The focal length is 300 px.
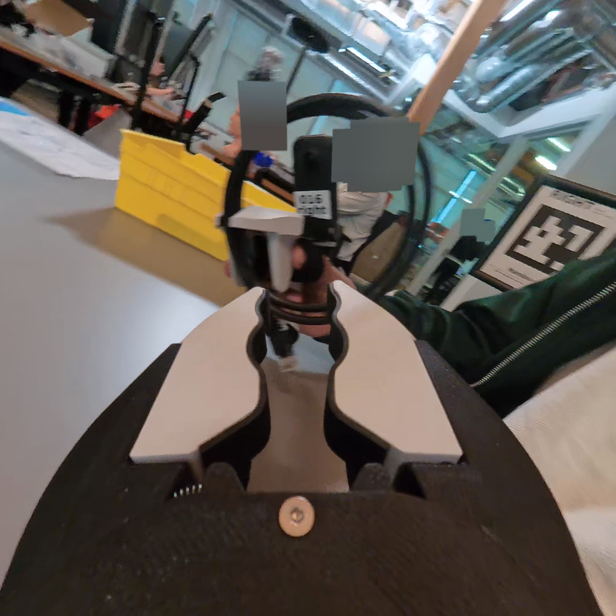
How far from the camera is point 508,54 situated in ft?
8.14

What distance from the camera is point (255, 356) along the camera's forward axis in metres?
0.10

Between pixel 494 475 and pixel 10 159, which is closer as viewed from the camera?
pixel 494 475

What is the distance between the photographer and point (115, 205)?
16.72 inches

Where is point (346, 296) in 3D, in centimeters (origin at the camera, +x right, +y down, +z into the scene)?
(1.5, -0.4, 11.7)

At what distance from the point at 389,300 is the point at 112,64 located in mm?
4439

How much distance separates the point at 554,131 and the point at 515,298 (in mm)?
3827

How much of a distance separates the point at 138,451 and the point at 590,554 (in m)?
0.28

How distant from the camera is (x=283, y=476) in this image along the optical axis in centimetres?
19.8

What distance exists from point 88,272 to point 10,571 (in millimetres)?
287

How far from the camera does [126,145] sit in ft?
1.26

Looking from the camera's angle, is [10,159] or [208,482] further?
[10,159]

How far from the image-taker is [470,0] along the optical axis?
119.50 inches

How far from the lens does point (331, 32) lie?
4487 millimetres

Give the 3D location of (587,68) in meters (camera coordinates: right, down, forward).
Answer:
(2.339, -1.995, 2.594)

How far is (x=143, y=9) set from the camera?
0.96 metres

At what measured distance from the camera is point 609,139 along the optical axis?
2430 mm

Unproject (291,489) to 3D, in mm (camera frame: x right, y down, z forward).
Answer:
(-11, 120, 194)

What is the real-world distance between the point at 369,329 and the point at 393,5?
5041 millimetres

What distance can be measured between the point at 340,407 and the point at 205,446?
0.03 metres
